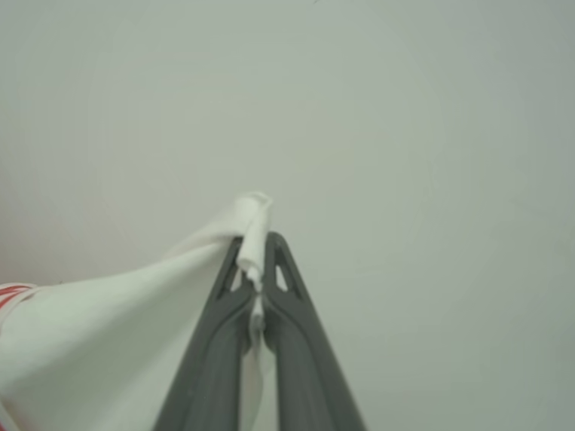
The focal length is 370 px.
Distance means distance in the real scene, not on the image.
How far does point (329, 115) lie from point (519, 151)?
0.625ft

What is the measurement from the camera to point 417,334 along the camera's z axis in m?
0.350

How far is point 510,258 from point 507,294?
0.115 feet

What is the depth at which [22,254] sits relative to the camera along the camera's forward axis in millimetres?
314

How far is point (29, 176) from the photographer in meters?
0.314

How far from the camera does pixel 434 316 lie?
0.353 metres

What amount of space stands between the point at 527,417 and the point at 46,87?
552 mm

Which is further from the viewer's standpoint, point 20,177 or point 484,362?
point 484,362

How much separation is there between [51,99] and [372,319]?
0.359m

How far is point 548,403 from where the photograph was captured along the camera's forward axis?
1.198 ft

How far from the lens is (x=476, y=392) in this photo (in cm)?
35.5

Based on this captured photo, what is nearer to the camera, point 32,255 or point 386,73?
point 32,255

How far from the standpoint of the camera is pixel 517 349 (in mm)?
363

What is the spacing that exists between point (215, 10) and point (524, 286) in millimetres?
398

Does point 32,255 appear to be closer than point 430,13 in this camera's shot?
Yes

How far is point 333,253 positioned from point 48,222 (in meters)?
0.264

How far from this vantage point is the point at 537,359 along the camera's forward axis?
366mm

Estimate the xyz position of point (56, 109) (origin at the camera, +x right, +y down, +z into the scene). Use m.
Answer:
(-0.211, -0.097, 0.318)

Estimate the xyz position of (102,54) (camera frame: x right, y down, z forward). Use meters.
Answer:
(-0.170, -0.149, 0.326)

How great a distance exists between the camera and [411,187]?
1.179 feet

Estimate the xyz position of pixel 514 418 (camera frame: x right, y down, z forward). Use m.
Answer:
(0.219, 0.196, 0.359)
